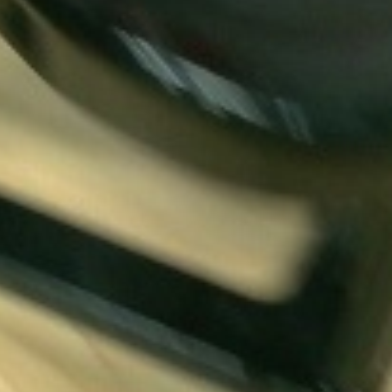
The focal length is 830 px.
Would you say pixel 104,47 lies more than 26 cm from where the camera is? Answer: no
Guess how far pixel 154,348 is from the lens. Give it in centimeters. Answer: Maybe 22.5 cm.
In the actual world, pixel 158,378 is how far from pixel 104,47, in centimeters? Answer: Straight line: 10.3 cm.
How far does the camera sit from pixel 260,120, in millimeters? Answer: It's about 152 mm away.
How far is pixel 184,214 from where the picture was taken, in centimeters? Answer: 27.4 cm or so.
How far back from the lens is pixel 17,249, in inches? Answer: 9.5 in, roughly.
